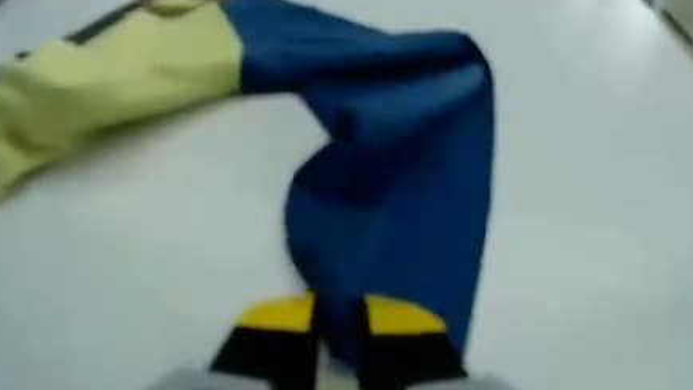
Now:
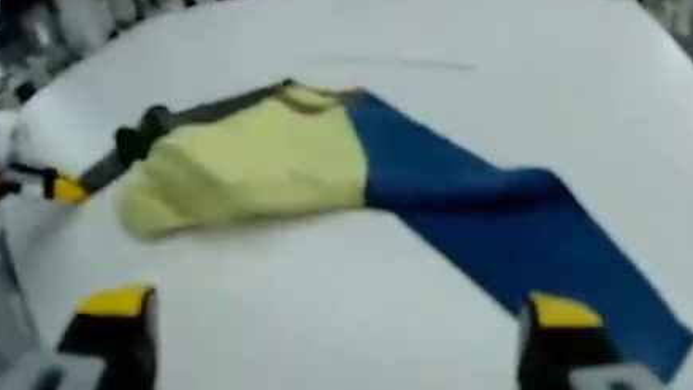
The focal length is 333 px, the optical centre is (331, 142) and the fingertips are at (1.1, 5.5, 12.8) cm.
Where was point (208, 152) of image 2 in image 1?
[54, 66]
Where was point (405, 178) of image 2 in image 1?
[286, 54]
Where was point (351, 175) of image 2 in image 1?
[223, 60]
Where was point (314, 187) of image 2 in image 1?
[182, 79]
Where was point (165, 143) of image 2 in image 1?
[8, 68]
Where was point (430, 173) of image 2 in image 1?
[316, 46]
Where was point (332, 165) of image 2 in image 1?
[201, 54]
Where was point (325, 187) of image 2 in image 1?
[195, 77]
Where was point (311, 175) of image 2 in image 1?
[177, 66]
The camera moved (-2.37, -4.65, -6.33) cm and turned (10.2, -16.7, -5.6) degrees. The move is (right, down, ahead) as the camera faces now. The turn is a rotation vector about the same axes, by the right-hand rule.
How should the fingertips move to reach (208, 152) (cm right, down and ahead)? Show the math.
In image 1: (54, 66)
Lens distortion: too large to triangulate
Depth ≈ 28.3 cm
Right of the camera ≈ -11.0 cm
Down from the camera ≈ 0.9 cm
Offset = (right, down, depth) - fingertips = (-11.0, 0.9, 28.3) - (1.1, 5.5, 12.8) = (-12.1, -4.6, 15.5) cm
Is that point where the fingertips would close? no
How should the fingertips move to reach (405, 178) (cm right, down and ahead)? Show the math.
In image 1: (286, 54)
Lens distortion: small
With the camera's turn undone = (286, 54) rotated by (-10.2, 16.7, 5.6) degrees = (390, 116)
Shift in y = 116 - 178 = -62 px
Pixels from centre = 116 - 142 = -26 px
Depth = (focal length · move down - pixels from centre · move ahead) / shift = (333 · (-4.65) - (-26) · (-6.33)) / (-62) = (-1548.45 - 164.58) / (-62) = -1713.03 / (-62) = 27.6 cm
Right of the camera = (x - centre x) · depth / focal length = (405 - 331) · 27.6 / 333 = 6.1 cm
Down from the camera = (y - centre y) · depth / focal length = (178 - 142) · 27.6 / 333 = 3.0 cm
Offset = (right, down, depth) - fingertips = (6.1, 3.0, 27.6) - (1.1, 5.5, 12.8) = (5.0, -2.5, 14.8) cm
Is that point where the fingertips would close? no
